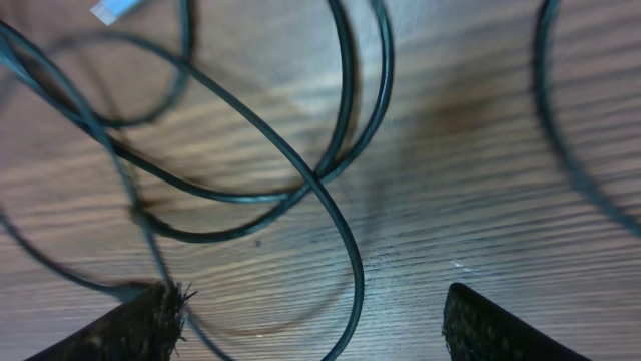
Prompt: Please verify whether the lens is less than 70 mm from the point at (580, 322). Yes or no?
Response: No

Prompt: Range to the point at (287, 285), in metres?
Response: Approximately 0.185 m

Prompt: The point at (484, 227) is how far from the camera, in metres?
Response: Approximately 0.147 m

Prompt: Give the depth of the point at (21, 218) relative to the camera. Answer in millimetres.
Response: Approximately 220 mm

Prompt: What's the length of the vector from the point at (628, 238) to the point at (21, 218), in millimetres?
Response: Approximately 343 mm

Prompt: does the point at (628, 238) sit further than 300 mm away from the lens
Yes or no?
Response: No

